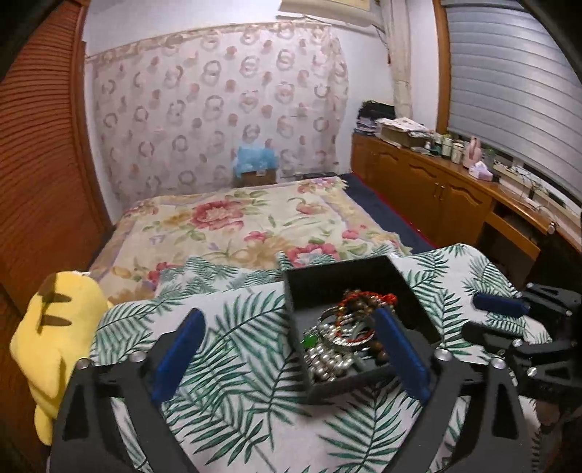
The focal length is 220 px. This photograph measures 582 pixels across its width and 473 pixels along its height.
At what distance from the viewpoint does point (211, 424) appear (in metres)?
0.149

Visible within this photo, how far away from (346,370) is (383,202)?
1125 mm

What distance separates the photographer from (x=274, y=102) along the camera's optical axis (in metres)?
1.649

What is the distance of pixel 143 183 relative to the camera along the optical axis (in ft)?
5.420

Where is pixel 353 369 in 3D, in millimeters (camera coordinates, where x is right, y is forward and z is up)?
(62, 192, -120)

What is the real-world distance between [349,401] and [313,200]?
3.536ft

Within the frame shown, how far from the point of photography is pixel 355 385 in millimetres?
162

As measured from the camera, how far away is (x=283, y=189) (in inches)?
49.98

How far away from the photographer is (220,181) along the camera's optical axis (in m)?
1.907

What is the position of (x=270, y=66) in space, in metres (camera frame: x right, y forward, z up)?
(-0.175, 1.435, 1.539)

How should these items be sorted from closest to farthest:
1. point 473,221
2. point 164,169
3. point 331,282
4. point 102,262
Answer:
point 331,282
point 102,262
point 473,221
point 164,169

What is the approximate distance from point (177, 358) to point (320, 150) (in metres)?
2.157

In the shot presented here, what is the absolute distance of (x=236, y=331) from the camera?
23.6 cm

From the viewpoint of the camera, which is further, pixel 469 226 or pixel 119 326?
pixel 469 226

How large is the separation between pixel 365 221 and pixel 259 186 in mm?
656

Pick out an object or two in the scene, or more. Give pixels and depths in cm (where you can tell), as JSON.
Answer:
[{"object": "green bead", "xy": [309, 341], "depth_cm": 19.9}, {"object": "pearl strand", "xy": [327, 358]}, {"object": "yellow plush toy", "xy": [51, 335]}]

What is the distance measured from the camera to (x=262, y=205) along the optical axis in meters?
1.127

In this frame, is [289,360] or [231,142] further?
[231,142]
